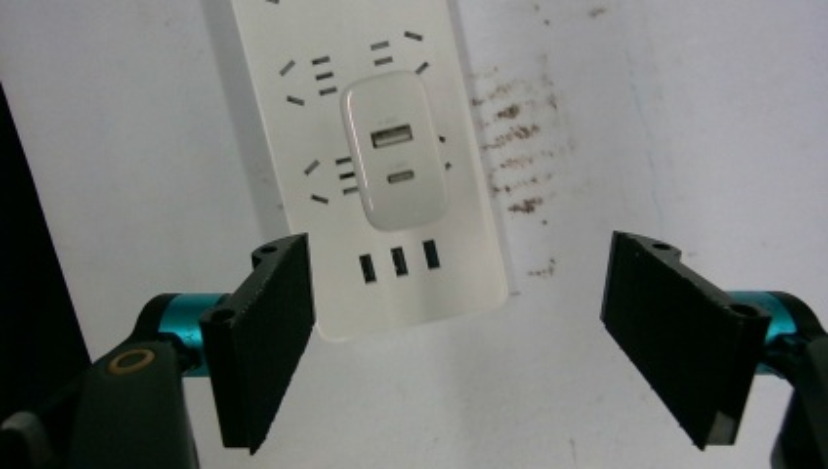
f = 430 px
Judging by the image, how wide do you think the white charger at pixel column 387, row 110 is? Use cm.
roughly 3.4cm
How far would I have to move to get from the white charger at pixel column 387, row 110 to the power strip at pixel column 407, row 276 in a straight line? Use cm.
roughly 6.9cm
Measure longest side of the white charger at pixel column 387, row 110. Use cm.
roughly 6.2cm
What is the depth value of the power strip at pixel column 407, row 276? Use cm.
roughly 18.1cm
